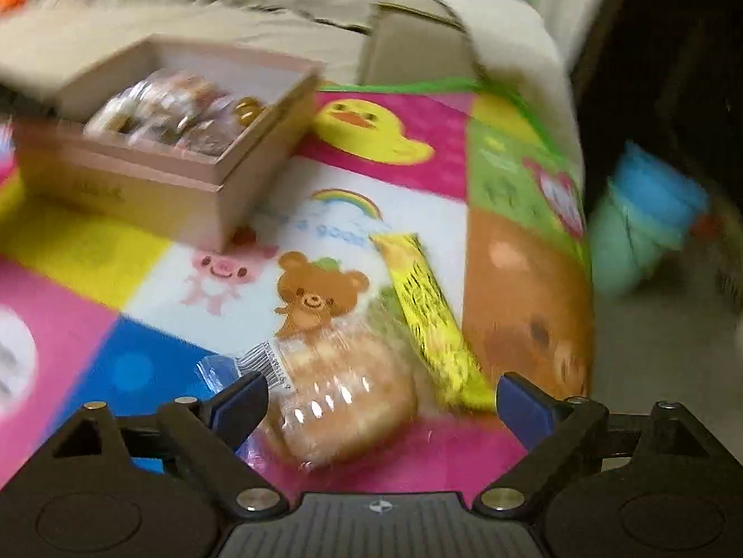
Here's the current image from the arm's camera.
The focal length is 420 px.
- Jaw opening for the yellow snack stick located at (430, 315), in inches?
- I'd estimate 1.0 inches.
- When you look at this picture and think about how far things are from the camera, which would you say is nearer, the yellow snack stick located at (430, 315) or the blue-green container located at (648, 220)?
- It looks like the yellow snack stick is nearer.
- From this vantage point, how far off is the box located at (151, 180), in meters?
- 0.211 meters, roughly.
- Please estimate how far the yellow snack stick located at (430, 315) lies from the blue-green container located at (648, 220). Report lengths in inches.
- Around 41.2 inches, point to point.
